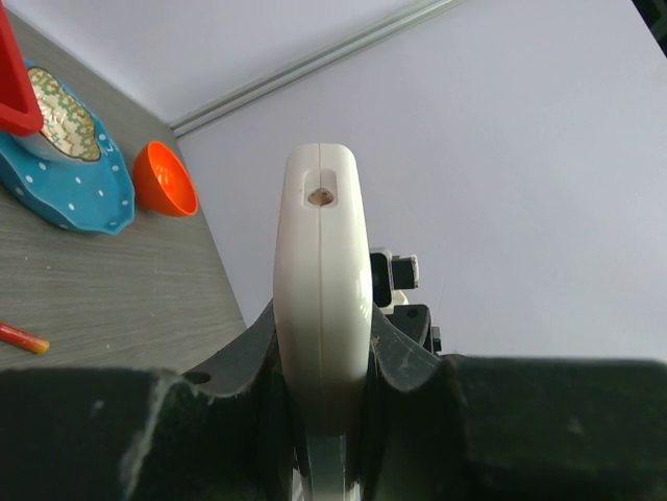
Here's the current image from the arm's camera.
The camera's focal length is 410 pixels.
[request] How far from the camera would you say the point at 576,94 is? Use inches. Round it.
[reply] 30 inches
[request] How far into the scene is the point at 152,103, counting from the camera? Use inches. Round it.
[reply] 30 inches
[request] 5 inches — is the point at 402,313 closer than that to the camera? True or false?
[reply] false
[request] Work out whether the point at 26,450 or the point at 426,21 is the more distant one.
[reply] the point at 426,21
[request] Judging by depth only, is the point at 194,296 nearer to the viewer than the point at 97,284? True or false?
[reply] false
